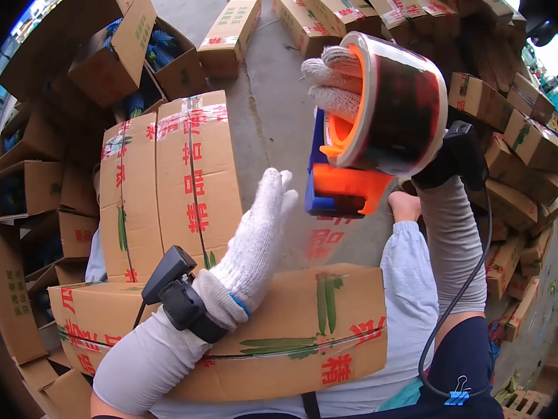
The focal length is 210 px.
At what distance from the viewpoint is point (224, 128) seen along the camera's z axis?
38.3cm

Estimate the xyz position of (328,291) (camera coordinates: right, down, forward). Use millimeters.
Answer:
(56, 93, 227)

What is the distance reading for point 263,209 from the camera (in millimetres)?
182

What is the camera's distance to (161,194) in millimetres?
350

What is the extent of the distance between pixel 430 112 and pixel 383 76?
0.101 ft

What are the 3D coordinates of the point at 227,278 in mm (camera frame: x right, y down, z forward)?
(-44, 58, 170)

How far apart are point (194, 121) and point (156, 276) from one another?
311 mm

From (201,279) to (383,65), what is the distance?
19.4 cm

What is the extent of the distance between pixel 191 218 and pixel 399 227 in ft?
1.842

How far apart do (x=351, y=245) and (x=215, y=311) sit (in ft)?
1.813

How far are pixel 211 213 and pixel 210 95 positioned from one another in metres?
0.249

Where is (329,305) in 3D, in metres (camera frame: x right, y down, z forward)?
(0.058, 0.109, 0.222)

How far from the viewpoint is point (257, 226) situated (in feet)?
0.569

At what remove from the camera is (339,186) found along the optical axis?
0.582 ft

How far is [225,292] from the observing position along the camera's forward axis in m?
0.158

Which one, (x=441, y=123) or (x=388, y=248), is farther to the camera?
(x=388, y=248)

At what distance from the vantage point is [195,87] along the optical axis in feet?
1.998

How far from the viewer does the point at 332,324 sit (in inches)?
8.52

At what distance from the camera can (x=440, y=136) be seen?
0.279 ft
